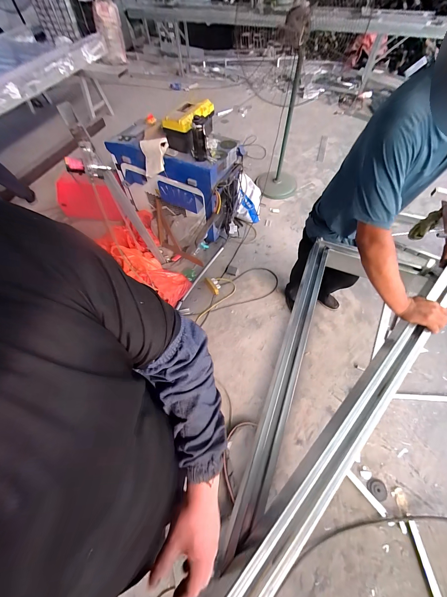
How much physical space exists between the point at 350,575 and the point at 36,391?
1573 mm

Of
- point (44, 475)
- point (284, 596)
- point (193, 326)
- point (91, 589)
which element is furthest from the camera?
point (284, 596)

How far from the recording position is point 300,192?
2.218 metres

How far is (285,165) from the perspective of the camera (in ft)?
7.429

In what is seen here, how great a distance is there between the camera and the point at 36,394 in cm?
17.8

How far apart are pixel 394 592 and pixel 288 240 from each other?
81.00 inches

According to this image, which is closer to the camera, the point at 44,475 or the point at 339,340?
the point at 44,475

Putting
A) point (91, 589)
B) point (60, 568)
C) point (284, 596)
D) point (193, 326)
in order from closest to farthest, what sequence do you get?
1. point (60, 568)
2. point (91, 589)
3. point (193, 326)
4. point (284, 596)

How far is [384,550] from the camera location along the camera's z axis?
1064mm

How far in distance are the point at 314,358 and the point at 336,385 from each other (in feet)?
0.617

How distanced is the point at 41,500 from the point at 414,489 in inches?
66.01

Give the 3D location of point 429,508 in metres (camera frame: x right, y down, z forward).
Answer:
(0.984, 1.001, 1.116)

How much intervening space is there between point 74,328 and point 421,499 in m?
1.727

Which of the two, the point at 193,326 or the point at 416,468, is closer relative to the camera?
the point at 193,326

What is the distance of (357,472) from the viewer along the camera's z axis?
120.9 centimetres

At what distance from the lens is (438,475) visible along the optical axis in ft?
3.974

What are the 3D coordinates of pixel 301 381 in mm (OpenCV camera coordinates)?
(468, 498, 1405)

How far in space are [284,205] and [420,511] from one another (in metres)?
2.221

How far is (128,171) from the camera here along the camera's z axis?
164.0 centimetres

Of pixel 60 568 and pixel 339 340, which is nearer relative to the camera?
pixel 60 568

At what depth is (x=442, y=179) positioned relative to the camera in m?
1.945

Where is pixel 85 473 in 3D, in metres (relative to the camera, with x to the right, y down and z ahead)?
(-0.124, 0.158, 0.210)

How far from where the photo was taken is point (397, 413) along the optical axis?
132.8cm
